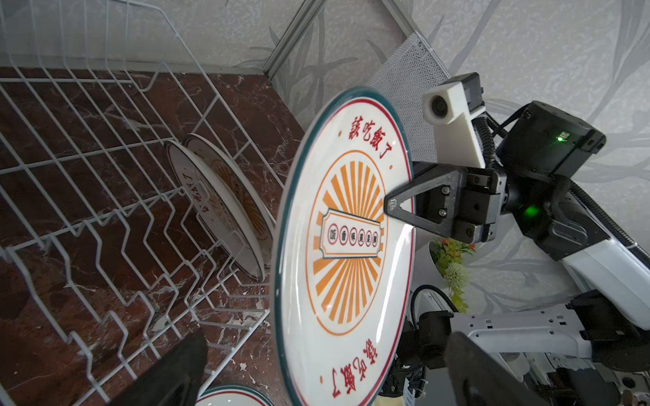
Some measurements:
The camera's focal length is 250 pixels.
> Depth to the spot at (x=101, y=42), please.
421 mm.
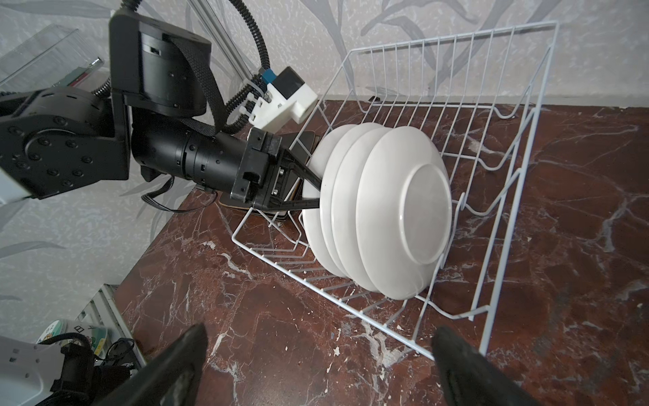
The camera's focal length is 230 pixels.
> Depth to the spot at (x=312, y=177), please.
255 mm.
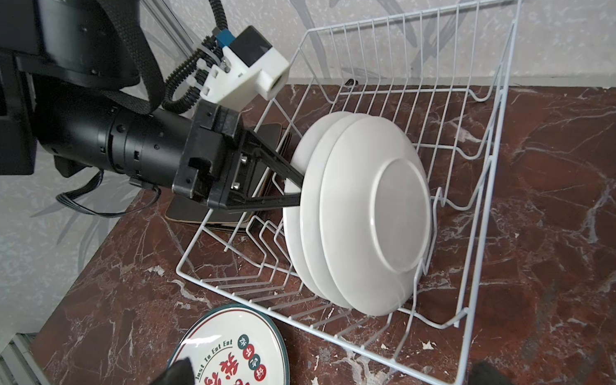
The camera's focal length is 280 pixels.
> Depth to the spot at (x=79, y=62), please.
185 mm.
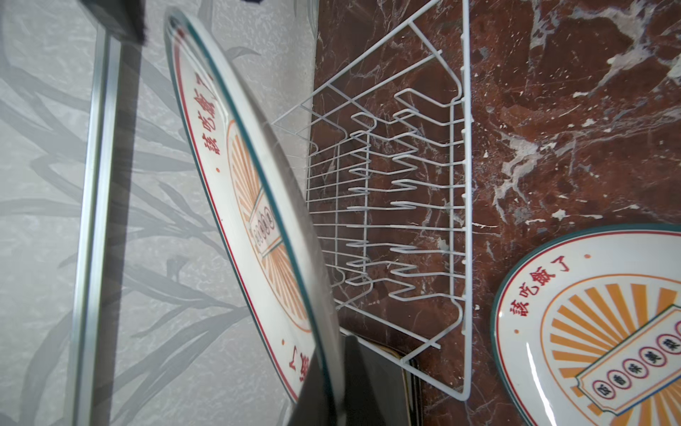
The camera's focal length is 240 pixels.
> Depth to the spot at (x=550, y=124), please.
246 mm.
